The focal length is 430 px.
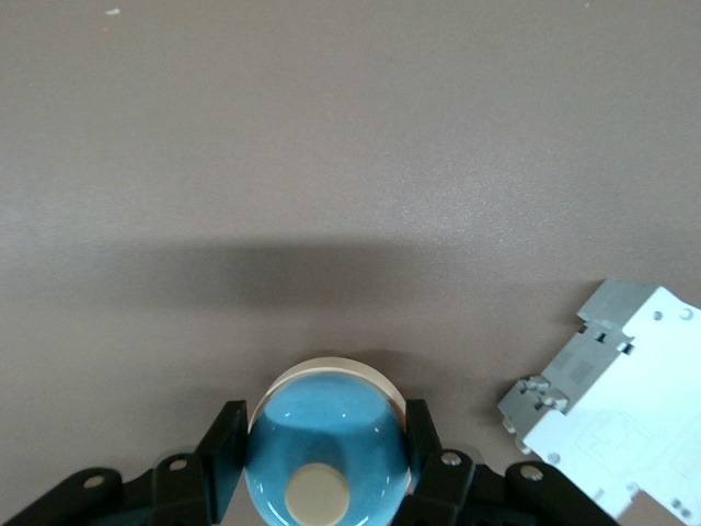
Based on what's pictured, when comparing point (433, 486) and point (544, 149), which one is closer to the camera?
point (433, 486)

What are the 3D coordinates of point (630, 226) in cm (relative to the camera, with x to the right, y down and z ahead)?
(11.6, -1.6, 17.5)

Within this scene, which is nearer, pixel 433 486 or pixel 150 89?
pixel 433 486

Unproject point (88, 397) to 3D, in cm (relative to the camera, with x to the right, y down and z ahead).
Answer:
(-12.3, 6.2, 19.5)

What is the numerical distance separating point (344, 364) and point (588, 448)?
3.61 inches

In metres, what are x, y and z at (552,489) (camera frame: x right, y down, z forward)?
(0.047, 0.053, 0.098)

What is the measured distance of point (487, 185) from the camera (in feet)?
0.585

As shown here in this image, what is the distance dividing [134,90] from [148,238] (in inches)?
2.60

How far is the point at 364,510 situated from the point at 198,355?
0.100 meters

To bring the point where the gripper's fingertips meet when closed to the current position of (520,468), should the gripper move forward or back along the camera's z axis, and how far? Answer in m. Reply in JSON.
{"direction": "back", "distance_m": 0.057}

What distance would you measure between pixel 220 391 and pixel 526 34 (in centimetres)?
20.2

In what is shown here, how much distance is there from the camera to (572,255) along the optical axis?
0.582ft

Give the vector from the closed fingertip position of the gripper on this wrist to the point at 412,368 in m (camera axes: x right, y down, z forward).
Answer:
(0.037, -0.014, 0.021)

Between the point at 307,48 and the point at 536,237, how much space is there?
126 millimetres

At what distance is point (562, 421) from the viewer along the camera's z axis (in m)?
0.148

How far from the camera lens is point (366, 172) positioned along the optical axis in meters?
0.182

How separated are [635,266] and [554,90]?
8.1 centimetres

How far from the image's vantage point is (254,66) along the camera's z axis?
7.20 inches

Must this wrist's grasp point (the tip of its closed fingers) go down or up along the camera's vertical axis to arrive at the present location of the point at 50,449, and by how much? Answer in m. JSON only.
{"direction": "down", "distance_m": 0.027}

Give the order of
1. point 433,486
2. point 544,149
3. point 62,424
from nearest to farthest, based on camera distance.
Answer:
point 433,486 → point 544,149 → point 62,424

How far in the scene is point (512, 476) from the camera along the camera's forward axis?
10.4 cm

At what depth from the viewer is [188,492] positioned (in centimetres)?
9.8

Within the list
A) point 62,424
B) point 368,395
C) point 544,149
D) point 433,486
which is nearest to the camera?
point 433,486

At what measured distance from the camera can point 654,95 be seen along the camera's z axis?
0.172m

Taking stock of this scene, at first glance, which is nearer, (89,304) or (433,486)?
(433,486)

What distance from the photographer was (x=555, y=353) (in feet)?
0.591

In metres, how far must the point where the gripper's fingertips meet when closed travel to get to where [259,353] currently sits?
0.045
